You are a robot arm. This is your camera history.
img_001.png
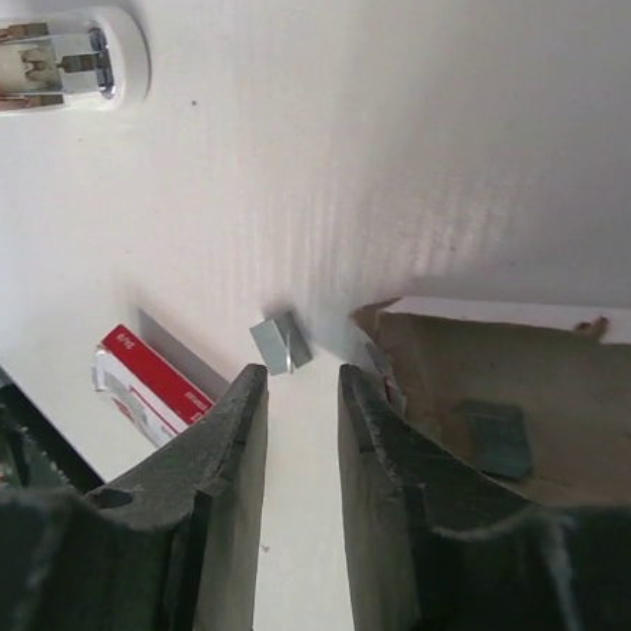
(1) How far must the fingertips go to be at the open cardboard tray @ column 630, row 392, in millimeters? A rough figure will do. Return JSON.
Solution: {"result_mm": 73}
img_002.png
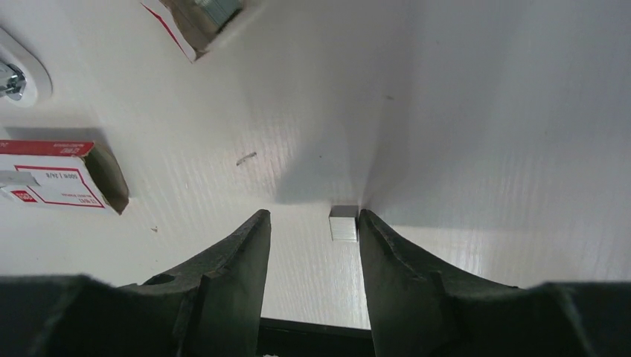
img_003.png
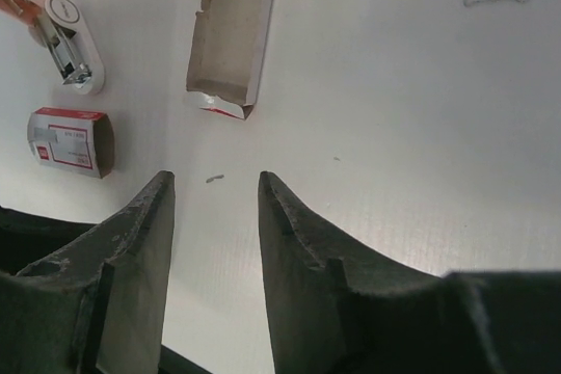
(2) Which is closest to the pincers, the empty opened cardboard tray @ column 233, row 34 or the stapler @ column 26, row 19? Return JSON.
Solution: {"result": "empty opened cardboard tray"}
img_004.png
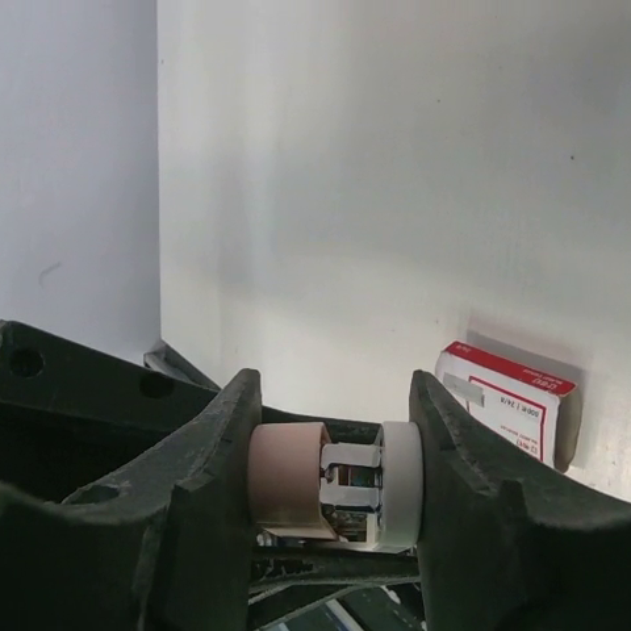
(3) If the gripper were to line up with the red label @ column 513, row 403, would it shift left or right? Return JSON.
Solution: {"result": "right"}
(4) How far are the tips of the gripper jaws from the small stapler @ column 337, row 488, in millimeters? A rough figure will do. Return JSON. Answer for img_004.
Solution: {"result_mm": 37}
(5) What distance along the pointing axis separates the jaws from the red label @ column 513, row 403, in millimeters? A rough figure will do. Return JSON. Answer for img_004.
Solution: {"result_mm": 39}
